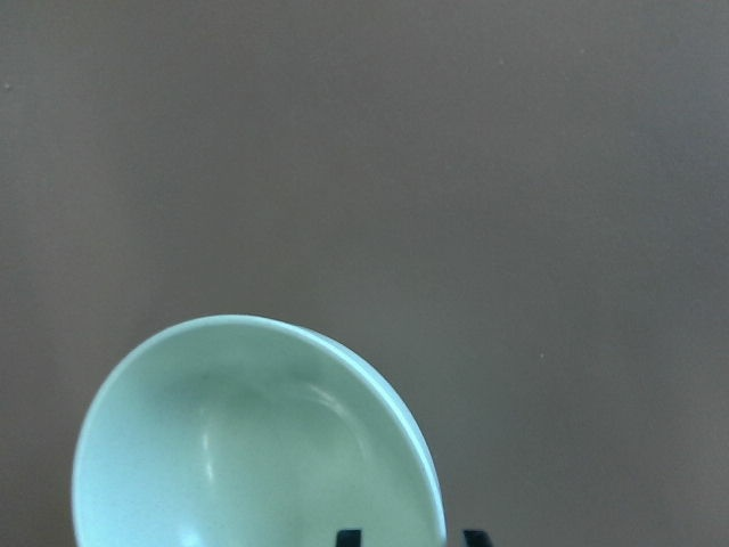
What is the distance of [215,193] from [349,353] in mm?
94

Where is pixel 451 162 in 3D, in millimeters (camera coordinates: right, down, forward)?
(34, -43, 207)

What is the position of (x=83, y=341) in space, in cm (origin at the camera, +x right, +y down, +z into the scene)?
(-13.9, 3.4, 25.8)

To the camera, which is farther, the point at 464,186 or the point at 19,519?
the point at 19,519

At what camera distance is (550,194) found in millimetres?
197

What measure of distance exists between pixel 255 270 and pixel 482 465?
0.405ft

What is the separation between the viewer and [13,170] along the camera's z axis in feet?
0.885

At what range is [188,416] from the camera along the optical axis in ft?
0.673

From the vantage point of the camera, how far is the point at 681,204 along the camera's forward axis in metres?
0.184

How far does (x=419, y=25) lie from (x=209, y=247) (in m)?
0.130

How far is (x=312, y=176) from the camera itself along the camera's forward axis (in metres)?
0.223

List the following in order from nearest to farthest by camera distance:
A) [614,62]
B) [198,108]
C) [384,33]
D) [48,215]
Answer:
[614,62], [384,33], [198,108], [48,215]

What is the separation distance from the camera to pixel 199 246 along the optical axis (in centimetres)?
23.9

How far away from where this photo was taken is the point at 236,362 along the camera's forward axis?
20.0 centimetres

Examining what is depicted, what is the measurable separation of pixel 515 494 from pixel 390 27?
0.190 metres

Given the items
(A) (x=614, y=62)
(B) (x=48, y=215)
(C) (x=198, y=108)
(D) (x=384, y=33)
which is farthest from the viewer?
(B) (x=48, y=215)

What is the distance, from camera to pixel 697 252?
18.3cm

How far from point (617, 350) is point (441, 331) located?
6.4 cm

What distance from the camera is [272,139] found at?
0.229 meters

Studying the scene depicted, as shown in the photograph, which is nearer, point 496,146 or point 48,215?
point 496,146

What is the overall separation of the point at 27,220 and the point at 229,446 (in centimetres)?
16.1

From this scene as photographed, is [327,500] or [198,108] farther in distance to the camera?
[198,108]

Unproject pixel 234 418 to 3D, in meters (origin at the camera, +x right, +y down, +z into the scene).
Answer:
(-0.053, 0.059, 0.211)
